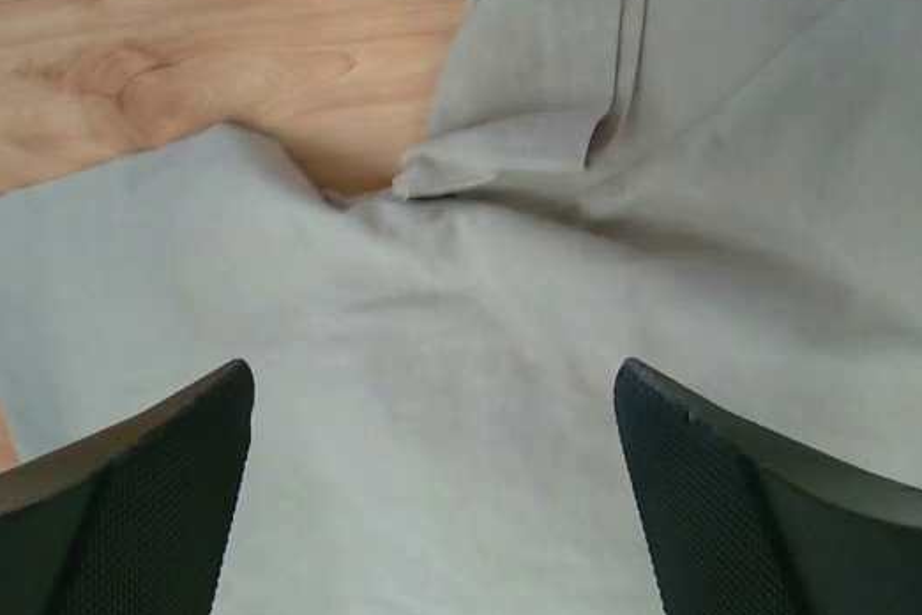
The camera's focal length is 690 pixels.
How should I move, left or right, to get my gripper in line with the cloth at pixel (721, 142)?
Right
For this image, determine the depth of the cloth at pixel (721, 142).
Roughly 8.5 inches
